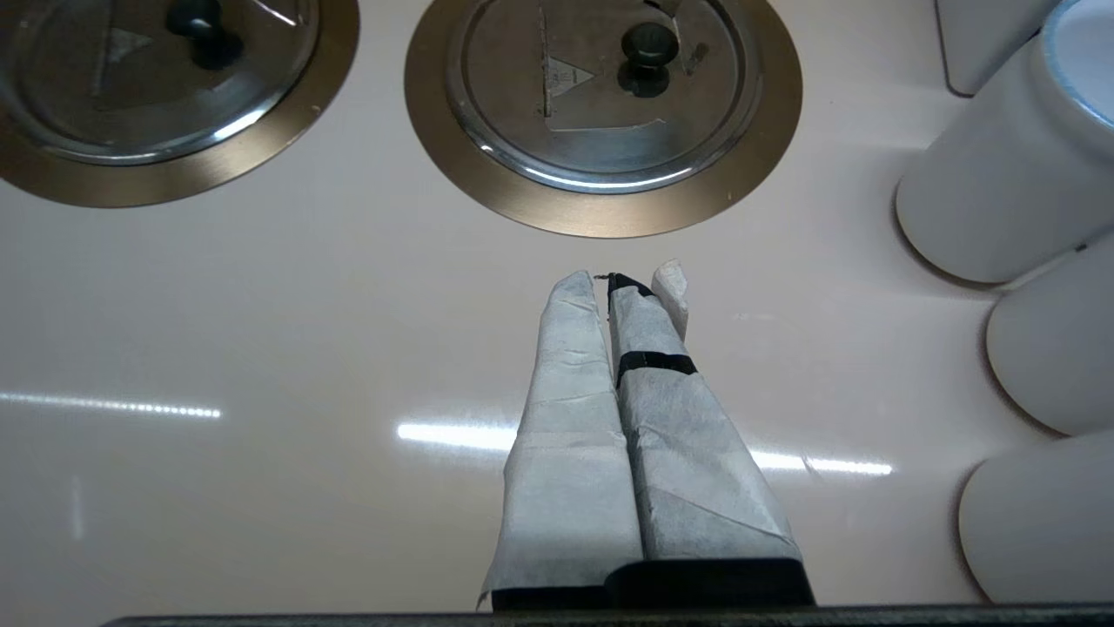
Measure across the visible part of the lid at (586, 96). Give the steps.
Actual span ≈ 22.1 cm
Opposite edges: (449, 96), (758, 96)
Apparent span = 758 - 449 = 309 px
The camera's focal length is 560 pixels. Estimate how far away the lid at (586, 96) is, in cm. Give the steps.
Distance from the camera = focal length * actual span / apparent span = 560 * 22.1 / 309 = 40.1 cm
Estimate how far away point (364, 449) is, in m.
0.311
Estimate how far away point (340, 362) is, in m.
0.330
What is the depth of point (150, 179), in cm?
36.8
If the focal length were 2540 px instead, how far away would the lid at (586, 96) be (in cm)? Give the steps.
Distance from the camera = focal length * actual span / apparent span = 2540 * 22.1 / 309 = 181.7 cm
